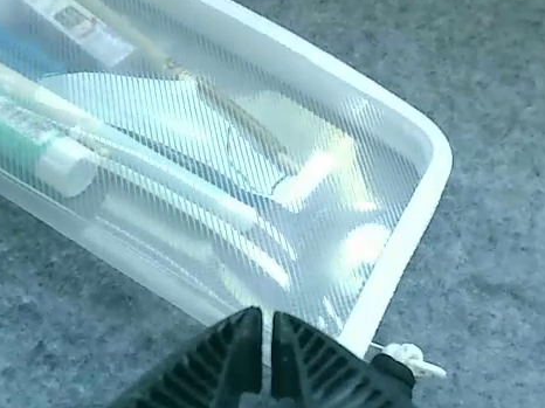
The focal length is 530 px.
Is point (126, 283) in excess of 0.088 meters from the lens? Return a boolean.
True
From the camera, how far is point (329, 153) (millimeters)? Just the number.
227
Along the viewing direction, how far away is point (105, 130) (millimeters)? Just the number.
215
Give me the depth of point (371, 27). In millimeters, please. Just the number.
271
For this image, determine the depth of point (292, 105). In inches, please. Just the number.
9.4
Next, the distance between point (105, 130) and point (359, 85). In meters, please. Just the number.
0.104
